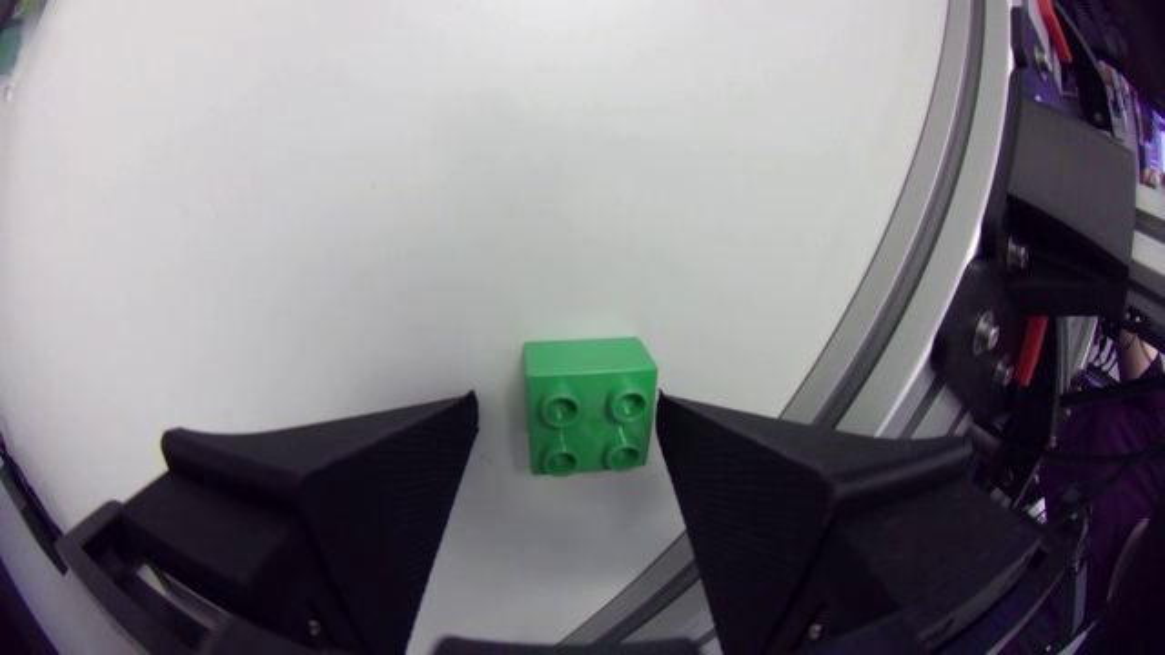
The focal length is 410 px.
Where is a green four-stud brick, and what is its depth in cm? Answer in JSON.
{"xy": [590, 404], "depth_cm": 9.7}
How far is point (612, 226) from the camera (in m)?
0.105
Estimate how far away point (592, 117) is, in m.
0.095
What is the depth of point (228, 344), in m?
0.101
